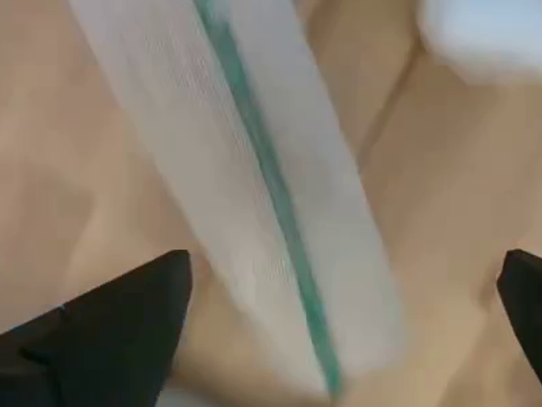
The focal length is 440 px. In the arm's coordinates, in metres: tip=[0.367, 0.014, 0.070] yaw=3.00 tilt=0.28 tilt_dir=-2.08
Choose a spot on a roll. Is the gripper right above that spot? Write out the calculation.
Roll: pixel (249, 133)
Going straight down, the gripper lands at: (321, 226)
Gap right in the image ≈ -0.030 m
Gap up in the image ≈ 0.039 m
Image right, in the arm's axes = (cos(yaw), sin(yaw)) = (cos(3.00), sin(3.00)) = (-0.990, 0.141)
Image up, in the arm's axes = (-sin(yaw), cos(yaw)) = (-0.141, -0.990)
Move = gap right · image right + gap up · image up = -0.030 · (-0.990, 0.141) + 0.039 · (-0.141, -0.990) = (0.024, -0.043) m
New position = tip + move = (0.367, 0.014) + (0.024, -0.043) = (0.391, -0.029) m
Length of the move = √(0.024² + (-0.043)²) = 0.049 m
Lined up (within 0.02 m)? 0.049 ≥ 0.02, so no
